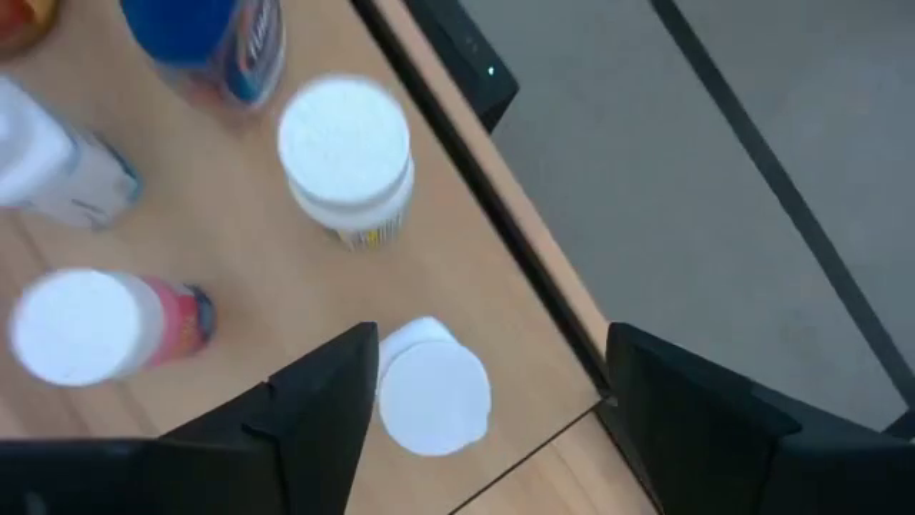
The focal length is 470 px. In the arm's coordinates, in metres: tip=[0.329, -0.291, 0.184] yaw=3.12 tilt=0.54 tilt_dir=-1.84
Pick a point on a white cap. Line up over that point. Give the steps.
White cap: pixel (87, 322)
Going straight down, the gripper lands at: (463, 338)
Gap right in the image ~ -0.124 m
Gap up in the image ~ 0.005 m
Image right, in the arm's axes = (cos(yaw), sin(yaw)) = (cos(3.12), sin(3.12)) = (-1.000, 0.022)
Image up, in the arm's axes = (-sin(yaw), cos(yaw)) = (-0.022, -1.000)
Move = gap right * image right + gap up * image up = -0.124 * (-1.000, 0.022) + 0.005 * (-0.022, -1.000) = (0.124, -0.008) m
New position = tip + move = (0.329, -0.291) + (0.124, -0.008) = (0.453, -0.299) m
Distance to move = sqrt(0.124**2 + (-0.008)**2) = 0.124 m
Lined up to begin with (within 0.02 m)? 0.124 >= 0.02, so no
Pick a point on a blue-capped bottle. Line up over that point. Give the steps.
Blue-capped bottle: pixel (215, 40)
Going straight down, the gripper lands at: (463, 338)
Gap right in the image ~ -0.094 m
Gap up in the image ~ 0.111 m
Image right, in the arm's axes = (cos(yaw), sin(yaw)) = (cos(3.12), sin(3.12)) = (-1.000, 0.022)
Image up, in the arm's axes = (-sin(yaw), cos(yaw)) = (-0.022, -1.000)
Move = gap right * image right + gap up * image up = -0.094 * (-1.000, 0.022) + 0.111 * (-0.022, -1.000) = (0.092, -0.113) m
New position = tip + move = (0.329, -0.291) + (0.092, -0.113) = (0.421, -0.404) m
Distance to move = sqrt(0.092**2 + (-0.113)**2) = 0.146 m
Lined up to begin with (within 0.02 m)? 0.146 >= 0.02, so no
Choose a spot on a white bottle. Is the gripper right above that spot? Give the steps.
White bottle: pixel (67, 179)
Going straight down, the gripper lands at: (463, 338)
Gap right in the image ~ -0.154 m
Gap up in the image ~ 0.062 m
Image right, in the arm's axes = (cos(yaw), sin(yaw)) = (cos(3.12), sin(3.12)) = (-1.000, 0.022)
Image up, in the arm's axes = (-sin(yaw), cos(yaw)) = (-0.022, -1.000)
Move = gap right * image right + gap up * image up = -0.154 * (-1.000, 0.022) + 0.062 * (-0.022, -1.000) = (0.153, -0.065) m
New position = tip + move = (0.329, -0.291) + (0.153, -0.065) = (0.482, -0.356) m
Distance to move = sqrt(0.153**2 + (-0.065)**2) = 0.166 m
Lined up (within 0.02 m)? 0.166 >= 0.02, so no
